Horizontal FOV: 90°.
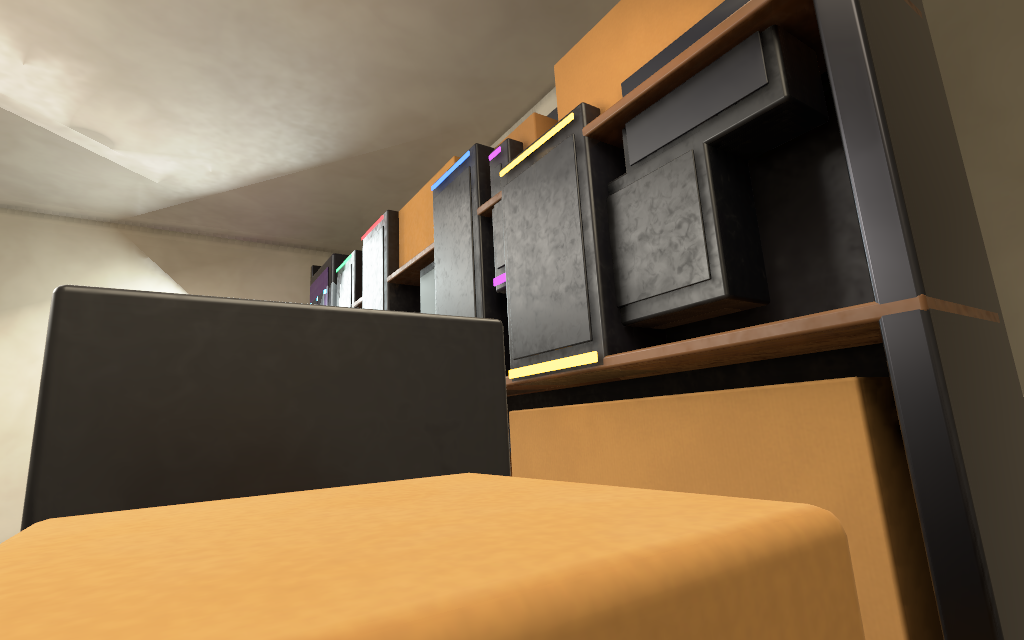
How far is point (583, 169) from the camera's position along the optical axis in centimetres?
148.4

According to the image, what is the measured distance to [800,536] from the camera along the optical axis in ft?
0.404

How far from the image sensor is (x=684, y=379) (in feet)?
5.077

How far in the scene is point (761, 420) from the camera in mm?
1079

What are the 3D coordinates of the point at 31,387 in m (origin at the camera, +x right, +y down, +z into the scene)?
(-3.360, 0.472, 3.564)

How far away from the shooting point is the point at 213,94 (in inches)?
102.29

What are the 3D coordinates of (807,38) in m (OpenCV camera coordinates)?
(0.663, -0.632, 1.144)

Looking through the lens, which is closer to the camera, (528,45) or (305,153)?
(528,45)

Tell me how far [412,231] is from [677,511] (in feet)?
8.957

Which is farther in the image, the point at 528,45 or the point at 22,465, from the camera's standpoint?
the point at 22,465

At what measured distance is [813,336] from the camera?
3.163 ft

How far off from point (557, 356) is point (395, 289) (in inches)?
61.40

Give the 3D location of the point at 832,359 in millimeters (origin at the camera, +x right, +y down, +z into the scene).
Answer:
(757, 93, 1203)

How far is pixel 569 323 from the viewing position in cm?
147.1

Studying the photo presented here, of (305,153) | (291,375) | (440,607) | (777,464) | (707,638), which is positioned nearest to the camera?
(440,607)

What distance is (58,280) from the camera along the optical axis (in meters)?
3.761

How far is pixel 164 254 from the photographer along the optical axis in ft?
13.660

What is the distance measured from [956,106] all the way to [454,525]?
1.692 m

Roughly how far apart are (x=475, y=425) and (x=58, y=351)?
1.068 feet

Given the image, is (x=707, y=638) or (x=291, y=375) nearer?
(x=707, y=638)

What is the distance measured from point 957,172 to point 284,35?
244.9 centimetres

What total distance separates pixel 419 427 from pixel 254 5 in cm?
232.9

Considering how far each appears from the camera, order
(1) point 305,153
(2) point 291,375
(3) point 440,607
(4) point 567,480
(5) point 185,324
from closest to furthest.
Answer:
1. (3) point 440,607
2. (5) point 185,324
3. (2) point 291,375
4. (4) point 567,480
5. (1) point 305,153
